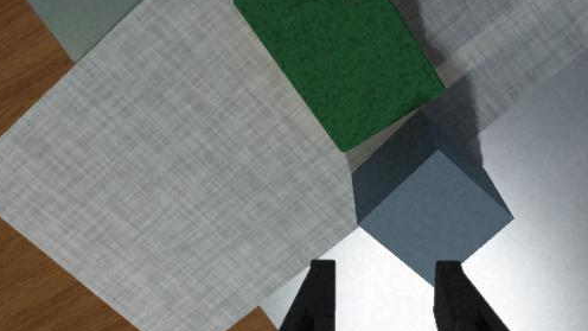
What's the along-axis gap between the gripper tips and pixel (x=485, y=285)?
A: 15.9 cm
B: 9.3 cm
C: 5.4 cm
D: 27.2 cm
D
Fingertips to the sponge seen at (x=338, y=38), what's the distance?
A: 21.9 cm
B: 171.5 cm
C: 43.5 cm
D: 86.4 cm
A
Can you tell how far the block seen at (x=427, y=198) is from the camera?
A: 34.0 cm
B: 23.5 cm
A
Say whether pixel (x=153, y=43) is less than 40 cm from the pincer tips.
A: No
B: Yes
B
